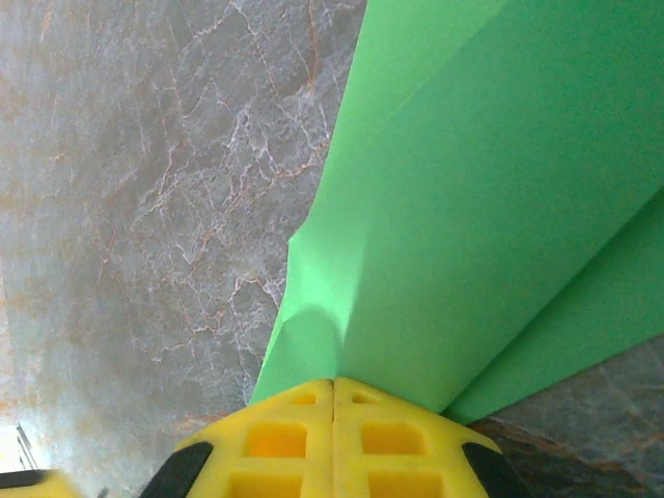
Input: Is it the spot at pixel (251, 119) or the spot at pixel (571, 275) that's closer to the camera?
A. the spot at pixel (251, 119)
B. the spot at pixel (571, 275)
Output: B.
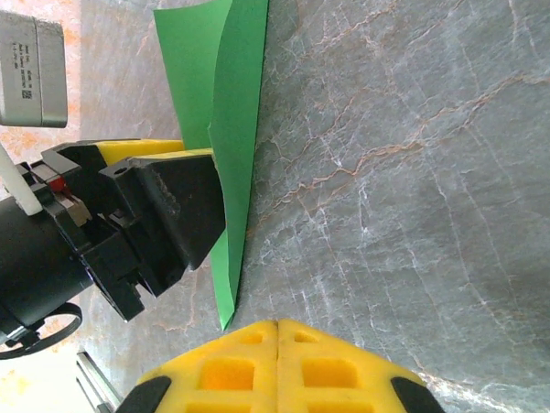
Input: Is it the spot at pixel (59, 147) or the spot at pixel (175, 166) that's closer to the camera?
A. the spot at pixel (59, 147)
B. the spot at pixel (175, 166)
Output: B.
